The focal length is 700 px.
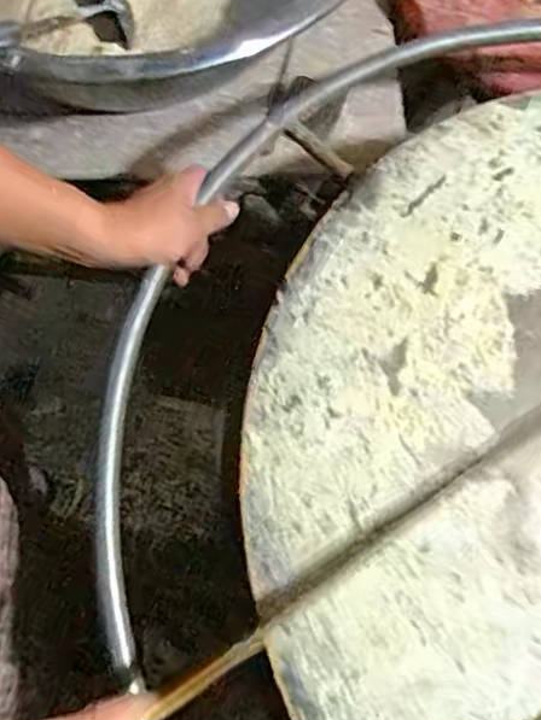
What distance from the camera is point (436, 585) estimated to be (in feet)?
1.526

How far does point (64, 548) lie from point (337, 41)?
35.36 inches

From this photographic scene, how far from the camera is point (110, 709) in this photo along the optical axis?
1.243 feet

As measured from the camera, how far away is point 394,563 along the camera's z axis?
1.526 feet

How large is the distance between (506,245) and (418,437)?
0.535ft

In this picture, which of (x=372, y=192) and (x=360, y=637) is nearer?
(x=360, y=637)

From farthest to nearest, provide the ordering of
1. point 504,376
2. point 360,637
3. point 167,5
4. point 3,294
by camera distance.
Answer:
point 3,294 → point 167,5 → point 504,376 → point 360,637

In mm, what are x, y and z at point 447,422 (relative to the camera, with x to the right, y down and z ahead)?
(116, 40, 495)

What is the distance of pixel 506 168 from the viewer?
0.556m

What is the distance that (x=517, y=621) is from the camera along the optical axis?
467 millimetres

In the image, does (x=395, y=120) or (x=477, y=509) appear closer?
(x=477, y=509)

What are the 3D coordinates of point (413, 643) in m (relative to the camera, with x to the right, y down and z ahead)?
(0.084, 0.170, 0.456)

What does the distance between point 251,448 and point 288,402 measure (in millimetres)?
41

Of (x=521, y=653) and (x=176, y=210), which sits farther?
(x=176, y=210)

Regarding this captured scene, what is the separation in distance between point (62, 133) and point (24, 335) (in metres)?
0.656

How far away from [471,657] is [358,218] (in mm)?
299

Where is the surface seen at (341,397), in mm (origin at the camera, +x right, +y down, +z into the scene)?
(46, 24, 491)

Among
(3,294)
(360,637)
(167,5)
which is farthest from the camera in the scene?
(3,294)

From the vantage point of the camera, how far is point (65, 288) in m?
1.336

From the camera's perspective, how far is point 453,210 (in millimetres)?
539

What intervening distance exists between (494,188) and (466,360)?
0.141 m

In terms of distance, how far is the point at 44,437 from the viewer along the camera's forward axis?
4.307ft

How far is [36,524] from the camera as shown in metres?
1.208
